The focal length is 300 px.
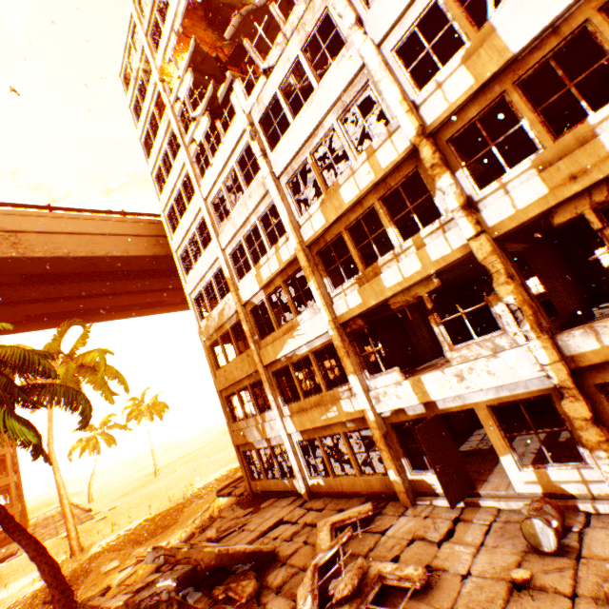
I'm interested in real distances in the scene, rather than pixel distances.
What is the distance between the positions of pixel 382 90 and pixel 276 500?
53.1 ft

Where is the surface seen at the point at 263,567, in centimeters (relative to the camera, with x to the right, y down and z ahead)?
(-119, 757, 876)

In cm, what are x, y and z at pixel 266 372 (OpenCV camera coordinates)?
(-167, 303, 1355)

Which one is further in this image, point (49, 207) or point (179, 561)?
point (49, 207)

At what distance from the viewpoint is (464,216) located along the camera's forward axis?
6.89 m

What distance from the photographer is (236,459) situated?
98.1 ft

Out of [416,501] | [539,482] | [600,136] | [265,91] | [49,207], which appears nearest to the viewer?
[600,136]

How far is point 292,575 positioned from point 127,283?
2254 cm

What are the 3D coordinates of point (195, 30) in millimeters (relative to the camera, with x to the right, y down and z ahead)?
(-5999, -15063, 16766)

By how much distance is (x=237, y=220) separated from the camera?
13680 mm

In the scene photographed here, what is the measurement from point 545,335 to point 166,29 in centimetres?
2222

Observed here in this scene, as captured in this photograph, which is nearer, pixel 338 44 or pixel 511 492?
pixel 511 492

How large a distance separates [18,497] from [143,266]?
34023 mm

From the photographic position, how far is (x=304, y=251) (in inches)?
421

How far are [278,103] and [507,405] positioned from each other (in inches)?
622

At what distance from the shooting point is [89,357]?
21.6 meters

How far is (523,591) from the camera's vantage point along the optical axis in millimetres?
4941

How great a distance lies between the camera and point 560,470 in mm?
6391

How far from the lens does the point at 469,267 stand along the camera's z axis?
11.4 meters

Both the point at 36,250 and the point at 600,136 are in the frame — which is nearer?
the point at 600,136

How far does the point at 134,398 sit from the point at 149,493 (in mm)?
18208

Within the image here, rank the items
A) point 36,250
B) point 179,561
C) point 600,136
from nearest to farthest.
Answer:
point 600,136
point 179,561
point 36,250

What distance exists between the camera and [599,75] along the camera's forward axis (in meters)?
8.33
